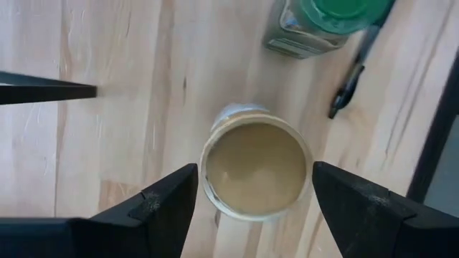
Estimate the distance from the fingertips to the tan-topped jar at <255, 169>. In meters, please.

0.017 metres

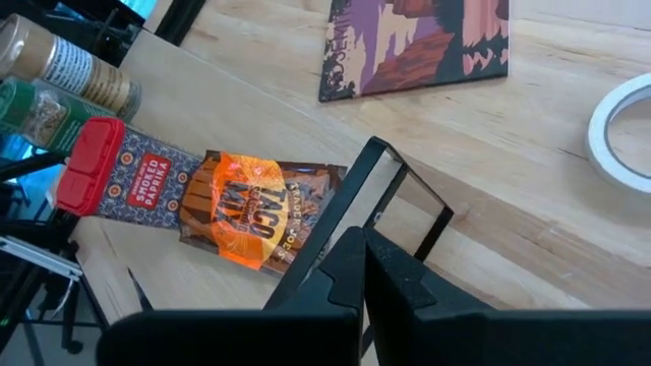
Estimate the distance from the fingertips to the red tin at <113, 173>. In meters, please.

0.184 metres

